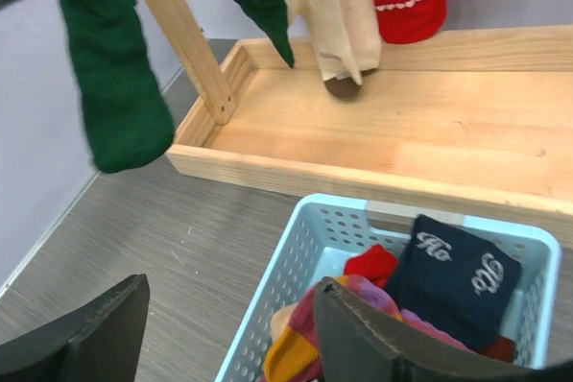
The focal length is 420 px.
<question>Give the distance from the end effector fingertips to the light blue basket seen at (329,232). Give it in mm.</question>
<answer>301 millimeters</answer>
